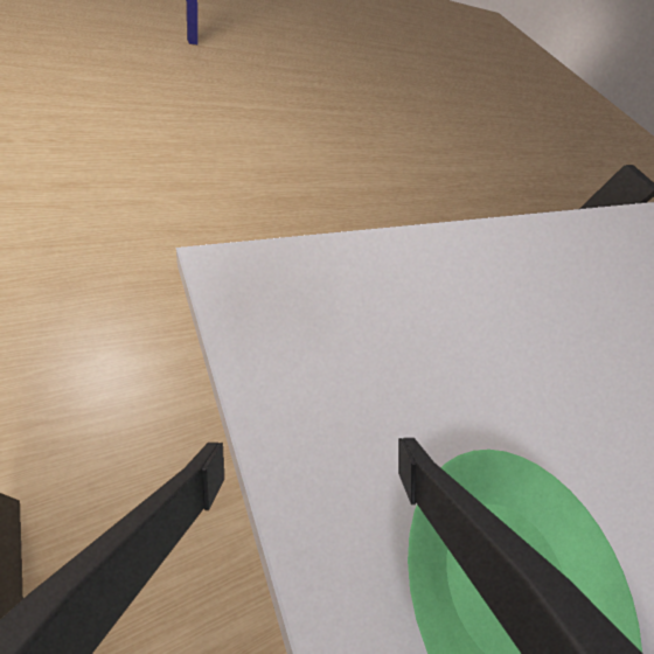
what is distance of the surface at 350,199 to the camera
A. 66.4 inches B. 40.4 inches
A. 66.4 inches
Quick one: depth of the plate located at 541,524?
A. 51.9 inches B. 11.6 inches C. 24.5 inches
B. 11.6 inches
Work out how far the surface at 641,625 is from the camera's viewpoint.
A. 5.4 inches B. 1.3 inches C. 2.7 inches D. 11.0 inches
D. 11.0 inches
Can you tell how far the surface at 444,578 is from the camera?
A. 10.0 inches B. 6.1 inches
A. 10.0 inches
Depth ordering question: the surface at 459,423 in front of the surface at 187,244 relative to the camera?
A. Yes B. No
A. Yes
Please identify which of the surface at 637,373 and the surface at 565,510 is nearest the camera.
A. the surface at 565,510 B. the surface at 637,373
A. the surface at 565,510
